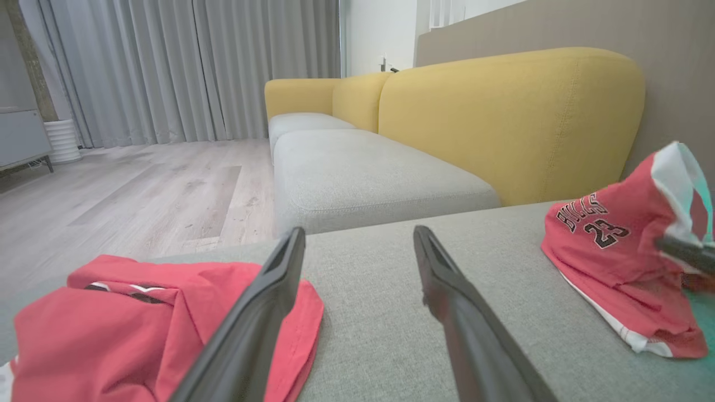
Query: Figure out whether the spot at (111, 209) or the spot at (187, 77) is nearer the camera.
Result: the spot at (111, 209)
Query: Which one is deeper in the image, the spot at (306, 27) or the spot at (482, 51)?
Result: the spot at (306, 27)
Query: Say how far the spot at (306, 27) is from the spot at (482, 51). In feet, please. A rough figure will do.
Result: around 8 feet
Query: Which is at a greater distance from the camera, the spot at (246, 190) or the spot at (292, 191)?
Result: the spot at (246, 190)
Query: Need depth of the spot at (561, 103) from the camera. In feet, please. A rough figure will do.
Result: around 2 feet
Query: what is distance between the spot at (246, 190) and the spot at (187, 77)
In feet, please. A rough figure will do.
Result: around 7 feet
